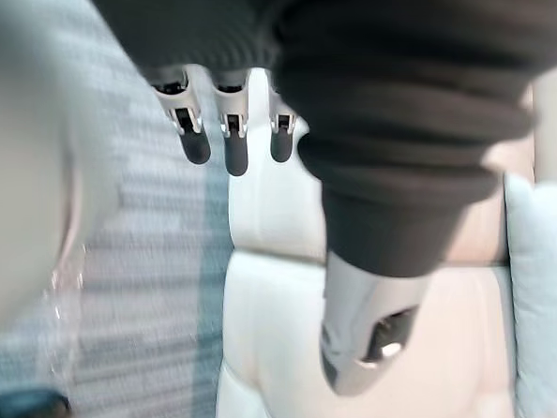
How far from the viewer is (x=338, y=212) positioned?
0.201ft

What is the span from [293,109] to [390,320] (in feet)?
0.18

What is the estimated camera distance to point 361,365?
76 millimetres

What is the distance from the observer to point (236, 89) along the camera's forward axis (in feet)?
0.47

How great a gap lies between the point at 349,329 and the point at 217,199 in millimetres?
600

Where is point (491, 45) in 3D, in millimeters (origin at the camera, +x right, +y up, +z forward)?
(32, 24, 43)

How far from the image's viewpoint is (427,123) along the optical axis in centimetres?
4.8

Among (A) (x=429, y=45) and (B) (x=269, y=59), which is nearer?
(A) (x=429, y=45)

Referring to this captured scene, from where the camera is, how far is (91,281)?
0.50 meters

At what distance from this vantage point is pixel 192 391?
22.78 inches

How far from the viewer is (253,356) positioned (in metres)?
0.44

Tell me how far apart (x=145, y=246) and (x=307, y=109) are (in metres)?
0.57

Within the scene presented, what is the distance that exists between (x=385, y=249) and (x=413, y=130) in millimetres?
24

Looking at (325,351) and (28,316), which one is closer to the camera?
(325,351)

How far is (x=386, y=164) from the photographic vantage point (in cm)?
5.3

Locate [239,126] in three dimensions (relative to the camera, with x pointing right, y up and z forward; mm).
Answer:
(-22, 47, 164)

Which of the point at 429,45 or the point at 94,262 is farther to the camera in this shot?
the point at 94,262
